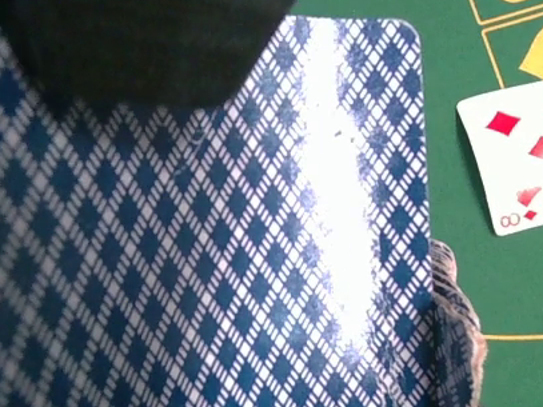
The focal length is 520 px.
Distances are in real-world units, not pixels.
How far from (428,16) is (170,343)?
0.722 ft

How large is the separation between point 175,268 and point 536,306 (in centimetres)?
20.4

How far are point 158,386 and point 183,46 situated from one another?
0.032m

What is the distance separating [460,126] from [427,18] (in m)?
0.052

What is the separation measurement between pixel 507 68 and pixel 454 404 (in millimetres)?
205

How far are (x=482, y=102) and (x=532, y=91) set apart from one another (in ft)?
0.073

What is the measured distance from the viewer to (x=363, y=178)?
0.057 m

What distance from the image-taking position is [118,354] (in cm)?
4.6

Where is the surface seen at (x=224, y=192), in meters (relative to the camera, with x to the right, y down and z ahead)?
(-0.005, -0.001, 0.053)

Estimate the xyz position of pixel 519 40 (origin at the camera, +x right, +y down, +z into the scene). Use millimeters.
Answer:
(110, -72, 226)

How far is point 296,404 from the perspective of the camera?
0.057 meters

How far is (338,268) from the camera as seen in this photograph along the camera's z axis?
57 mm

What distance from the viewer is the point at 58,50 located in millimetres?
35

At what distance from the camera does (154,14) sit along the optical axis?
0.037 meters

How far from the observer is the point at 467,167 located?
8.74 inches

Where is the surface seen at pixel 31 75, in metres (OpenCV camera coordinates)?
(-0.018, -0.010, 0.040)

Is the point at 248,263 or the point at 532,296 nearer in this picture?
the point at 248,263

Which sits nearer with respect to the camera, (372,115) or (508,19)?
(372,115)

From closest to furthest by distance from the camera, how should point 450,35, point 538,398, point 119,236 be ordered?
point 119,236, point 538,398, point 450,35

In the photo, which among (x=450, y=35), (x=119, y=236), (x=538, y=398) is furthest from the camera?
(x=450, y=35)

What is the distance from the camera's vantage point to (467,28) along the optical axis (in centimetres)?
22.9

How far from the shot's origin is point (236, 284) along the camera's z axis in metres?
0.055

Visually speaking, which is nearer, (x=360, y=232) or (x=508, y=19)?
(x=360, y=232)
